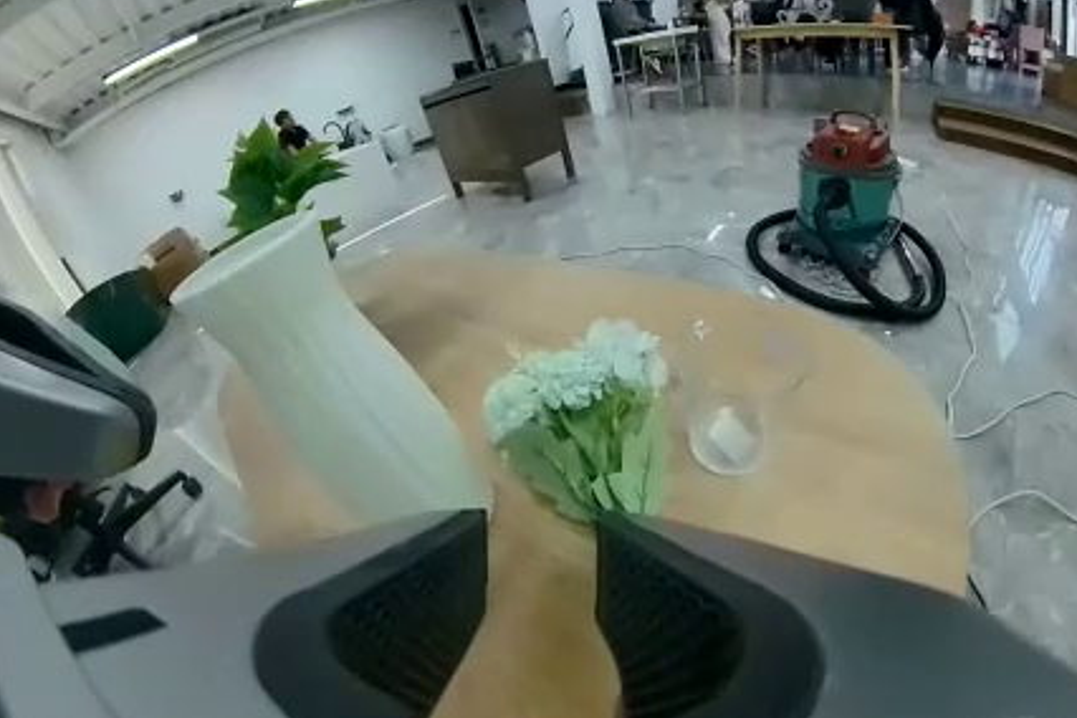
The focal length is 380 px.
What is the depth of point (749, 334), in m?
0.340
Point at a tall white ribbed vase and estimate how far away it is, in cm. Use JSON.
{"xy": [340, 365], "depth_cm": 16.5}
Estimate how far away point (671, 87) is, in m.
3.228
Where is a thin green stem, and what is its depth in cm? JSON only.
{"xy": [587, 403], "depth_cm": 22.9}
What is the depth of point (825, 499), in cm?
21.0
